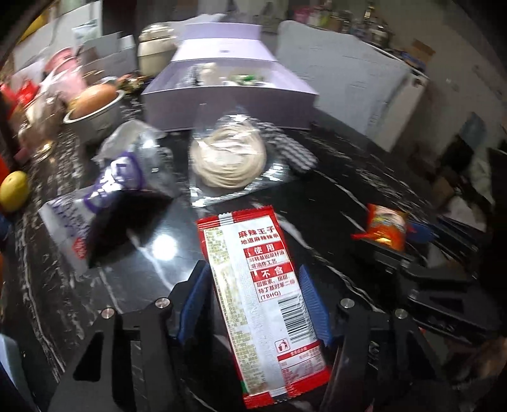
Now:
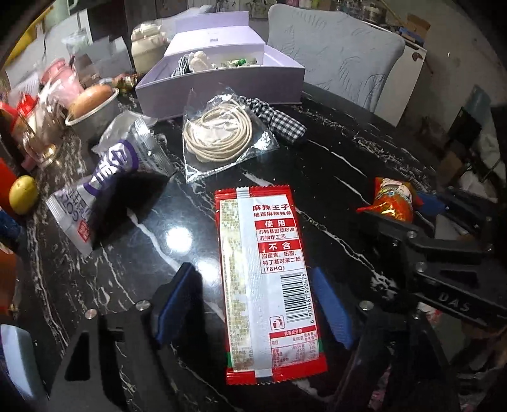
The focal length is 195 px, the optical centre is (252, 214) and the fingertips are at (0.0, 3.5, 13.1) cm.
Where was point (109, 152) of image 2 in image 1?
[112, 166]
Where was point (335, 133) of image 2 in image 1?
[340, 164]
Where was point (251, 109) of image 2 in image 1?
[262, 134]
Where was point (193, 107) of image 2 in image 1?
[202, 123]
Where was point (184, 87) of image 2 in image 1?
[193, 100]
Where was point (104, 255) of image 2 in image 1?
[101, 276]
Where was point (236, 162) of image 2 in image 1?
[246, 190]
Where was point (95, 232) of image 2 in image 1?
[92, 250]
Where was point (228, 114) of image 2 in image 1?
[240, 138]
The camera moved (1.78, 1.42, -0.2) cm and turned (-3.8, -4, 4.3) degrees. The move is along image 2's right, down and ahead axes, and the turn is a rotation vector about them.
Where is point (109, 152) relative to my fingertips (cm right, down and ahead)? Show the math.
In image 1: (112, 166)
Lens distortion: too large to triangulate
Depth ~ 11.9 cm
Right of the camera ~ -11.5 cm
Down from the camera ~ -4.9 cm
Offset = (right, down, depth) - fingertips = (-11.5, -4.9, 11.9) - (0.0, 3.5, 13.1) = (-11.5, -8.4, -1.2) cm
Between the fingers? no
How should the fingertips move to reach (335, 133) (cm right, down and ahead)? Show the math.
In image 1: (340, 164)
Lens distortion: too large to triangulate
Depth ~ 20.5 cm
Right of the camera ~ 10.0 cm
Down from the camera ~ -9.7 cm
Offset = (right, down, depth) - fingertips = (10.0, -9.7, 20.5) - (0.0, 3.5, 13.1) = (10.0, -13.2, 7.4) cm
Between the fingers? no
